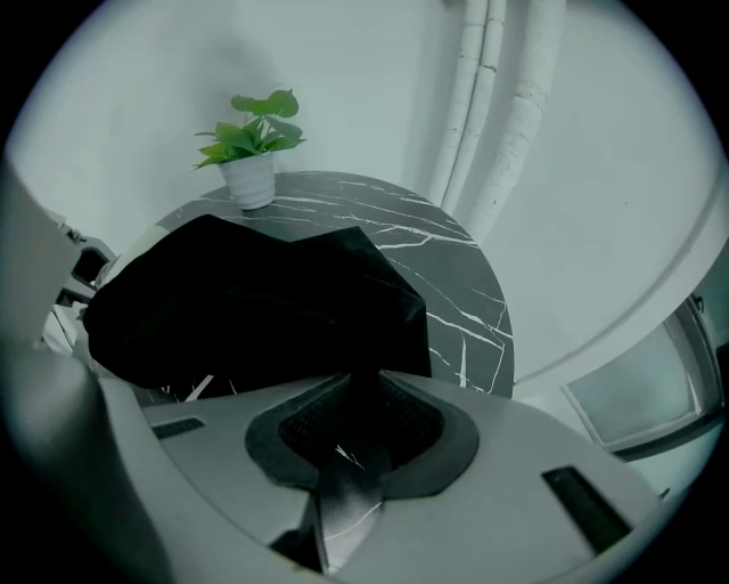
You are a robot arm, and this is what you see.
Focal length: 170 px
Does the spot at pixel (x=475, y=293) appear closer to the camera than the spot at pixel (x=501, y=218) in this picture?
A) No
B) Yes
B
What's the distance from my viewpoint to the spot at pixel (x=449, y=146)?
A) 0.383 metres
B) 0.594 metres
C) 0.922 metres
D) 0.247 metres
A
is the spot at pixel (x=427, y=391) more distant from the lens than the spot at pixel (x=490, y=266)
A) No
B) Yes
A
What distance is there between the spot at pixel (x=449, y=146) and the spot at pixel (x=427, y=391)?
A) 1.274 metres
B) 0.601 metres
B
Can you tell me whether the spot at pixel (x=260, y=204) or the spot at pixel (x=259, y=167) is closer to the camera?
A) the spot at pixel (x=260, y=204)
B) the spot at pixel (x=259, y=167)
B
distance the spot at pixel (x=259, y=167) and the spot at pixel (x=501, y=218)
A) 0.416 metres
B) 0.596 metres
B
